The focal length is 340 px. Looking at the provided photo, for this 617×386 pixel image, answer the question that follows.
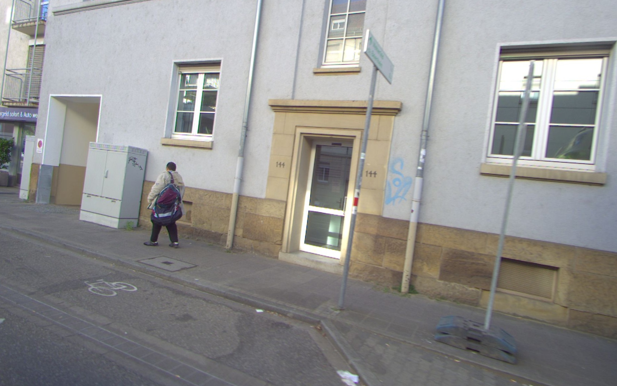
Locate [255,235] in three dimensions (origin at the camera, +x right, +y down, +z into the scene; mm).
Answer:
(-1061, 813, 6876)

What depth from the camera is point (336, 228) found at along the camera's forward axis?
814cm

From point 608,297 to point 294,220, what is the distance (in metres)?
4.87

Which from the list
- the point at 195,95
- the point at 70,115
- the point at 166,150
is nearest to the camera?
the point at 166,150

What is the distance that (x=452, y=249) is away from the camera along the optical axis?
207 inches

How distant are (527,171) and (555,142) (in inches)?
25.0

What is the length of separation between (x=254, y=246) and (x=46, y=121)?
800 cm

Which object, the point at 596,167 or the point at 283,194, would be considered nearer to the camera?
the point at 596,167

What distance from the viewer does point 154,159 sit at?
27.0 feet

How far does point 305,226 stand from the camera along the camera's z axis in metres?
6.95

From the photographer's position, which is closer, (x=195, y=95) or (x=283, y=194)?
(x=283, y=194)

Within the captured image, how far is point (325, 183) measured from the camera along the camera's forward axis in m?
8.34

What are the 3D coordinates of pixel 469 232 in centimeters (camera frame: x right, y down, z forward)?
(248, 58, 518)

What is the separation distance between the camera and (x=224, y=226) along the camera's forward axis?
721 cm

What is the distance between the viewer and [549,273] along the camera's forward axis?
486 centimetres

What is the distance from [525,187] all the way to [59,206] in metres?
12.1

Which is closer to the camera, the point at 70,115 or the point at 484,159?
the point at 484,159

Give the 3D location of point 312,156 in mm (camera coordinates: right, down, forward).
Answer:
(80, -711, 6967)

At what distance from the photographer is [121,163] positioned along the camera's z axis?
25.9ft

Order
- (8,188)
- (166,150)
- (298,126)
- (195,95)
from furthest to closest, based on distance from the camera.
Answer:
(8,188)
(195,95)
(166,150)
(298,126)

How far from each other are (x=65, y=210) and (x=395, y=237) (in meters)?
9.37

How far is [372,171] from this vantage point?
19.3 ft

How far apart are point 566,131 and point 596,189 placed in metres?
0.89
